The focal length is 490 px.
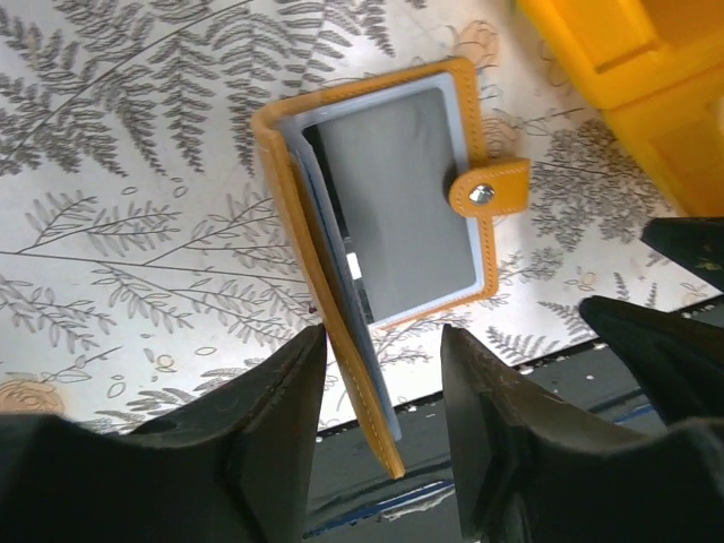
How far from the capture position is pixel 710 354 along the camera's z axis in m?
0.14

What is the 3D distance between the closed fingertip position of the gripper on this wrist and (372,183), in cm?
6.5

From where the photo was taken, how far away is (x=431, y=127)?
0.18 meters

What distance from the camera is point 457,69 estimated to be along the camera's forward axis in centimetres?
18.1

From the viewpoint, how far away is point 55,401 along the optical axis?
0.20 metres

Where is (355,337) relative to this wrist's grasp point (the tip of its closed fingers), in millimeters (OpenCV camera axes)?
(-9, 2, 12)

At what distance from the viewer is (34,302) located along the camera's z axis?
0.19 m

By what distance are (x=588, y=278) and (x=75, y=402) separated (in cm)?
23.9

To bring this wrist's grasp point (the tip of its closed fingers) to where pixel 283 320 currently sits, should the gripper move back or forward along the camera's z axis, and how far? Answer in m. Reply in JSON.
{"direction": "forward", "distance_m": 0.062}

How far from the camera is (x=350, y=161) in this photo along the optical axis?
18.0cm

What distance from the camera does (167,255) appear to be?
0.19m

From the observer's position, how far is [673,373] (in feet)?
0.53

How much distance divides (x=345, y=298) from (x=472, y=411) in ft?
0.25

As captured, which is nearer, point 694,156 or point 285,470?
point 285,470

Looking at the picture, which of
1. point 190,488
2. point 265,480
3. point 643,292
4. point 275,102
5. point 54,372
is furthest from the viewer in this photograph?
point 643,292

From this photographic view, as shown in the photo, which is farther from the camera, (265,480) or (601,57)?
(601,57)

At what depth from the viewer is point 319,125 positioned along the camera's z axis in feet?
0.56

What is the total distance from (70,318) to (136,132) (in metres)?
0.08

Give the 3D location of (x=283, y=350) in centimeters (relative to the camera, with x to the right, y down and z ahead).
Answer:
(-1.9, 1.9, 11.8)

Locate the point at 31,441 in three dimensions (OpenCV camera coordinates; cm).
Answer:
(-2.2, 1.1, 3.3)

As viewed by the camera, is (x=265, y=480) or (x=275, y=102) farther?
(x=275, y=102)

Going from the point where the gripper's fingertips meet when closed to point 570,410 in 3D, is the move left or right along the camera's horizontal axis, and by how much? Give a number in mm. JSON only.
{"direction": "right", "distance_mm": 28}

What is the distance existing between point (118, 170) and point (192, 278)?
0.05 meters

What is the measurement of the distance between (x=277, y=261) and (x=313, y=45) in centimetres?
8.2

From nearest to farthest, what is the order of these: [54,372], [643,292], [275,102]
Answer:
[275,102] < [54,372] < [643,292]

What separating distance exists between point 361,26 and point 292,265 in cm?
9.3

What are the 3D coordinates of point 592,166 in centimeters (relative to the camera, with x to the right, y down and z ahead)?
(10.4, -4.7, 21.2)
